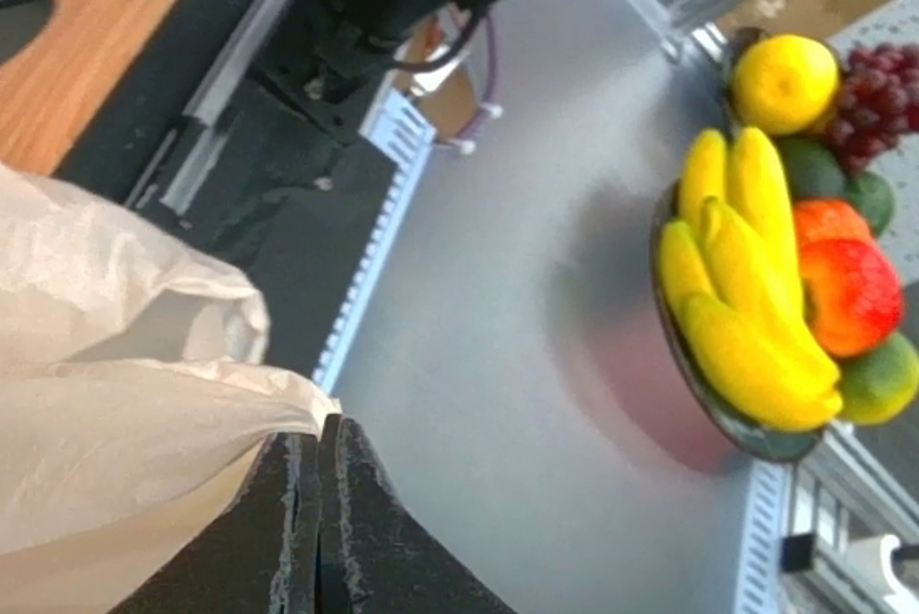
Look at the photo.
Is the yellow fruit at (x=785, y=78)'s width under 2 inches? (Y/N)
N.
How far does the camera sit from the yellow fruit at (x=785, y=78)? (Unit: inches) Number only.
33.1
